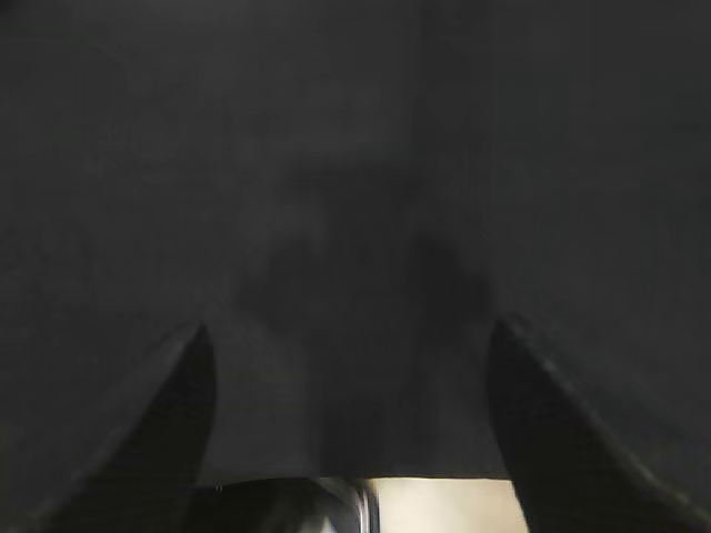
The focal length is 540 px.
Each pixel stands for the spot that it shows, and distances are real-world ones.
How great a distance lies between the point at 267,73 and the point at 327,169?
0.259 ft

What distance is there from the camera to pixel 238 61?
1.199 feet

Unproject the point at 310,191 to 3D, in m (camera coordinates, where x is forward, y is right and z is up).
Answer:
(0.342, -0.030, 0.034)

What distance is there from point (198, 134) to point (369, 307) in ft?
0.522

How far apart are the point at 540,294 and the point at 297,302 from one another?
0.142 meters

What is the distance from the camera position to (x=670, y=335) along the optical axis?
30.4 centimetres

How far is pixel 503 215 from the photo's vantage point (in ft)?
1.073

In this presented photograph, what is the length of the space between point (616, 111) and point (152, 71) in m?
0.299

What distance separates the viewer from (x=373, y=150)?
34.4cm

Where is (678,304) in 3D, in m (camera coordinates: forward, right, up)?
(0.307, 0.179, -0.033)

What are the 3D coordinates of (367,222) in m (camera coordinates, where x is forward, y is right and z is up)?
(0.334, 0.006, 0.015)

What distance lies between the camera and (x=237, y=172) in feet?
1.144

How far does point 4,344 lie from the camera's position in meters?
0.337

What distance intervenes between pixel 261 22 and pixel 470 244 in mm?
205

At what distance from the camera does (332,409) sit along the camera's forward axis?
310 mm

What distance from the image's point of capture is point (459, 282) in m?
0.321

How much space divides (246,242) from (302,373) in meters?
0.088

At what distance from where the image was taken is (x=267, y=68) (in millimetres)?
363
